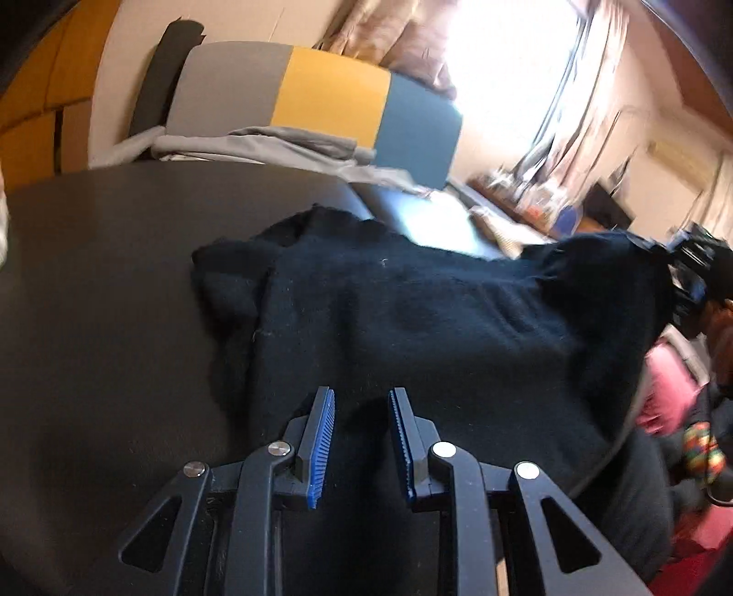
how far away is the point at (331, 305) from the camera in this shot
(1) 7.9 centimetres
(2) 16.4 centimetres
2
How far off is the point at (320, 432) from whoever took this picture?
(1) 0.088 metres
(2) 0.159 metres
1
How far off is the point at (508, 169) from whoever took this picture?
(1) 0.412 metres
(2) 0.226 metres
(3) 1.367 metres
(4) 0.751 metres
3
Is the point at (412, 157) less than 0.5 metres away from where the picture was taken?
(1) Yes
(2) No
2
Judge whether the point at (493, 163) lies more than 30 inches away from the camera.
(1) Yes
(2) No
1
